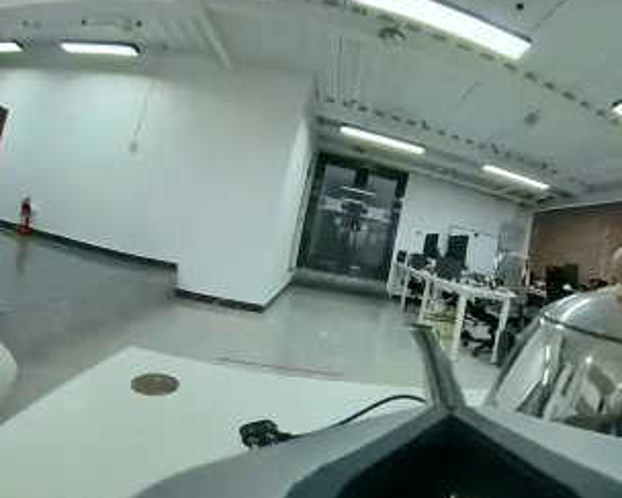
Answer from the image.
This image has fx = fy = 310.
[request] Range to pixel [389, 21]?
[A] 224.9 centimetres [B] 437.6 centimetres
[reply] [A]
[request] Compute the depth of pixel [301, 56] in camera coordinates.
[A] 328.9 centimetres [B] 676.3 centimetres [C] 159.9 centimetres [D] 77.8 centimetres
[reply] [A]
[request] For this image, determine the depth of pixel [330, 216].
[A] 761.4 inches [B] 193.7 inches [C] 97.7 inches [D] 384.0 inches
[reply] [B]
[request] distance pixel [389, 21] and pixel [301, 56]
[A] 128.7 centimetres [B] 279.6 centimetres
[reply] [A]
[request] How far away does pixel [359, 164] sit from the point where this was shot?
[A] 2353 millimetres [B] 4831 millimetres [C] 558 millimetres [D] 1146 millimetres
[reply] [B]
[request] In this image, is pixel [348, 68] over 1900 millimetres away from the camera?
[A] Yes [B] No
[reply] [A]
